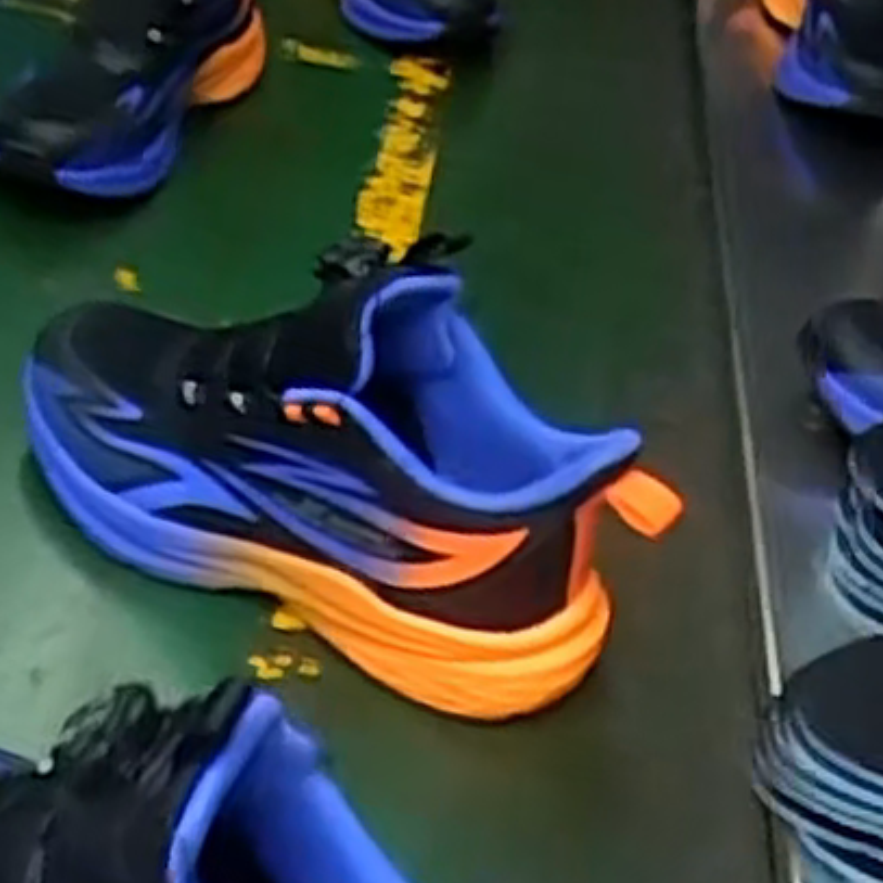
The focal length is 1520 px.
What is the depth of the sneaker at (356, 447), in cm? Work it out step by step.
Edge pixels: (31, 344), (612, 618)
Actual size across the line of sight ≈ 23.5 cm
Apparent size = sqrt((612 - 31)^2 + (618 - 344)^2) = 642 px
Depth = focal length * actual size / apparent size = 1520 * 23.5 / 642 = 55.6 cm
